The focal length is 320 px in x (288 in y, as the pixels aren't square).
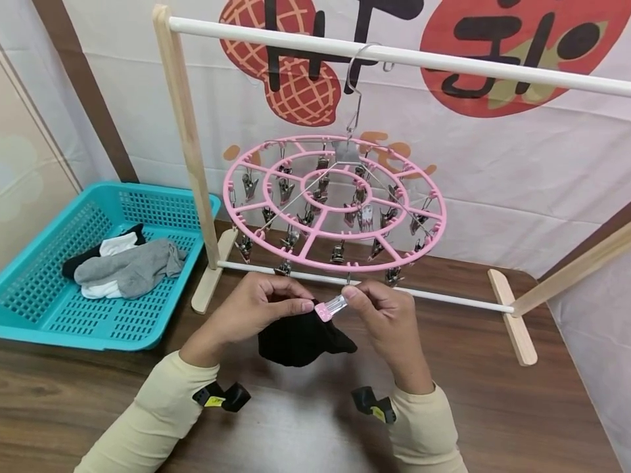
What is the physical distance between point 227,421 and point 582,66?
2.348ft

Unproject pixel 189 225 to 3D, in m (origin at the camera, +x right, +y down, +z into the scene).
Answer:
(-0.276, -0.026, 0.677)

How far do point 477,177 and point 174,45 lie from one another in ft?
1.700

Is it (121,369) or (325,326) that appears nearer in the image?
(325,326)

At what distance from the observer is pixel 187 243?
632 mm

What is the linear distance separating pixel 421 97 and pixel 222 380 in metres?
0.571

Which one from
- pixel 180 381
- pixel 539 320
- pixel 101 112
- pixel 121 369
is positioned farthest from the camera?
pixel 539 320

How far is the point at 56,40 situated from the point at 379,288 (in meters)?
0.586

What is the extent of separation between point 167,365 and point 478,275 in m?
0.646

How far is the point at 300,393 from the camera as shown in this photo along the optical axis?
1.606 ft

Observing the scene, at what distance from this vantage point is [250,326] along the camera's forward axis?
333mm

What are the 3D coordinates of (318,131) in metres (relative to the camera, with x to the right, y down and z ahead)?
(0.005, -0.191, 0.517)

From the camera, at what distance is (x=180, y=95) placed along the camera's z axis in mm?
332

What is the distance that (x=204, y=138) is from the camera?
0.543 m

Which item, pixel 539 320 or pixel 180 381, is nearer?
pixel 180 381

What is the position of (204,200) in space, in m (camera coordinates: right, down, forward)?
(-0.167, -0.059, 0.466)

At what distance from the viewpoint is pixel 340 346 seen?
1.160ft

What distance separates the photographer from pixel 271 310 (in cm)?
34.1

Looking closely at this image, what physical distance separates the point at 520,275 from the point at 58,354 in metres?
0.887

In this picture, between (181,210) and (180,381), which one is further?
(181,210)

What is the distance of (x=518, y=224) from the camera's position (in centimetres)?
64.1

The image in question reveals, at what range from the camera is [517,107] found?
1.576 ft

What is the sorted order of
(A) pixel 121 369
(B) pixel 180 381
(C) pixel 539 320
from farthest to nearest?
(C) pixel 539 320 → (A) pixel 121 369 → (B) pixel 180 381
